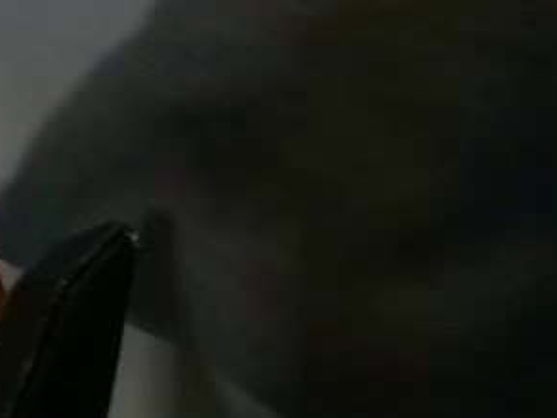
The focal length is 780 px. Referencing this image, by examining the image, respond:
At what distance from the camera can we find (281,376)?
4.54 inches

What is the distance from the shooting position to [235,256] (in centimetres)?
11.5

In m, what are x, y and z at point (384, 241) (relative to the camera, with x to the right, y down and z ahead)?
(0.014, 0.004, 0.106)

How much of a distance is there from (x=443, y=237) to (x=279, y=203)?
0.02 meters

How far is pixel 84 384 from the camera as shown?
9.0 centimetres

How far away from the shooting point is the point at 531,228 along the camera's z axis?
10.2 centimetres

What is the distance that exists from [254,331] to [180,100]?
0.117ft

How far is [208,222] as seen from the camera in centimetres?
11.6

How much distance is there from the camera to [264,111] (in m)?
0.11

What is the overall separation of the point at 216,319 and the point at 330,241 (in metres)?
0.02

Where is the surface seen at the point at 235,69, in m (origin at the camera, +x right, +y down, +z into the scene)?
(-0.006, -0.020, 0.111)

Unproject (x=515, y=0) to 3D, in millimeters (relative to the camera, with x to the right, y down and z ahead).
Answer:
(31, -27, 101)

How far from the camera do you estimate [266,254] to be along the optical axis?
112 mm

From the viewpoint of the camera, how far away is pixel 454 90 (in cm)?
10.3

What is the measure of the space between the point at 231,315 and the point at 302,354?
0.039ft

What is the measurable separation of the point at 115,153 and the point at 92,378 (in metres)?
0.04

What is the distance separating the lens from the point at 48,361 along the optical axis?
0.260ft
